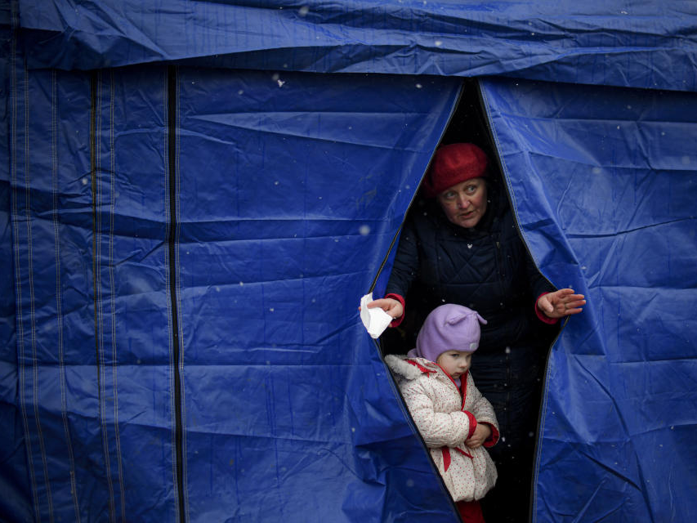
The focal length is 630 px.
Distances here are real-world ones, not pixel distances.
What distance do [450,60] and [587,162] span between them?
0.59 metres

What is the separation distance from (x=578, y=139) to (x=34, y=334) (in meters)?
1.95

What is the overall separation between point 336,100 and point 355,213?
0.39 meters

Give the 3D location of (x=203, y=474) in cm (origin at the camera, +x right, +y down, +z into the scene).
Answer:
(-50, 73, 215)

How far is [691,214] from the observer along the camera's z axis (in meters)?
2.23

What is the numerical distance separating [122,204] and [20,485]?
1021 mm

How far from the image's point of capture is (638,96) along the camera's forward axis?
218 centimetres

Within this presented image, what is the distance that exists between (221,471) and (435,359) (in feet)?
2.75

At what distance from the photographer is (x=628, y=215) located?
218cm

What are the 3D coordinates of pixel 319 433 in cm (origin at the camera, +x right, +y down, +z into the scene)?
(-10, 60, 219)

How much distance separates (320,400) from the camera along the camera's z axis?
2.19 m

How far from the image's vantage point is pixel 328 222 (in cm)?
215

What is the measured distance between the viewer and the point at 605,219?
2154 millimetres

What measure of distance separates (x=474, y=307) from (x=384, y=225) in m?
0.54

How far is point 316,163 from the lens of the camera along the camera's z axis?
2.14m

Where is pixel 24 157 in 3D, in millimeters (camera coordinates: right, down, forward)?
(-1053, -339, 2051)

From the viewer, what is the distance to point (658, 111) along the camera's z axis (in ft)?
7.18

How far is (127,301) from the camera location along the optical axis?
2.12m
